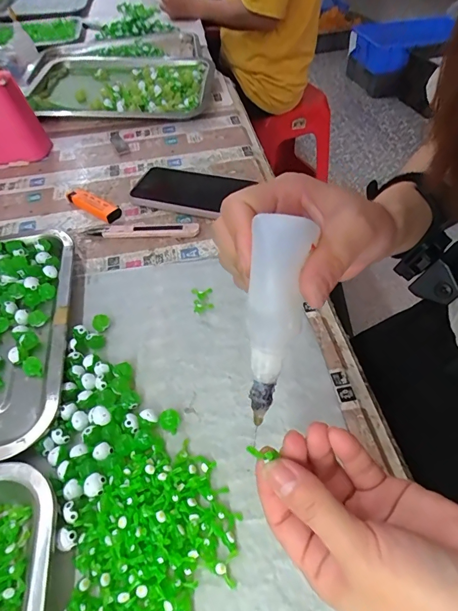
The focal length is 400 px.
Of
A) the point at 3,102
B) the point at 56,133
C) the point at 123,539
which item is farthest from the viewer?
the point at 56,133

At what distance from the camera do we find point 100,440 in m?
0.296

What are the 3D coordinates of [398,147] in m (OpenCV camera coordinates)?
(0.923, -0.860, 2.152)

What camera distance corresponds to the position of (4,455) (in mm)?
288

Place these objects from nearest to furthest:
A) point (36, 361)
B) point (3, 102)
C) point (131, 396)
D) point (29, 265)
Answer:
1. point (131, 396)
2. point (36, 361)
3. point (29, 265)
4. point (3, 102)

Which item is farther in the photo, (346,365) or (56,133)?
(56,133)

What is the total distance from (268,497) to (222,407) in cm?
12.5

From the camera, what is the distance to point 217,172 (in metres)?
0.541

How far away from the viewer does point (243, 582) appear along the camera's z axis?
0.243 m

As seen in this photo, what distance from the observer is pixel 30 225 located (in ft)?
1.624

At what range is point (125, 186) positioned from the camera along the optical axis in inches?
21.19

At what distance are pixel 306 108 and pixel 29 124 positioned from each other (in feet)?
3.084

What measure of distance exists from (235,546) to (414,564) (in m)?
0.131

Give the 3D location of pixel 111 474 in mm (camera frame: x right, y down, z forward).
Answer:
(-82, 119, 278)

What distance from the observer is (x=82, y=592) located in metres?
0.240

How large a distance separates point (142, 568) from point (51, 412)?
131mm

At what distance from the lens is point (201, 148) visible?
0.592m

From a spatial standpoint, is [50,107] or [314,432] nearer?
[314,432]

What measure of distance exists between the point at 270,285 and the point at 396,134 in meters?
2.507

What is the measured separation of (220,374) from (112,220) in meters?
0.260

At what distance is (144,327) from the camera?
14.90 inches

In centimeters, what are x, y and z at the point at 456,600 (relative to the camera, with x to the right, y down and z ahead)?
(8.4, 10.9, 14.7)

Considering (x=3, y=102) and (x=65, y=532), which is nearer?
(x=65, y=532)
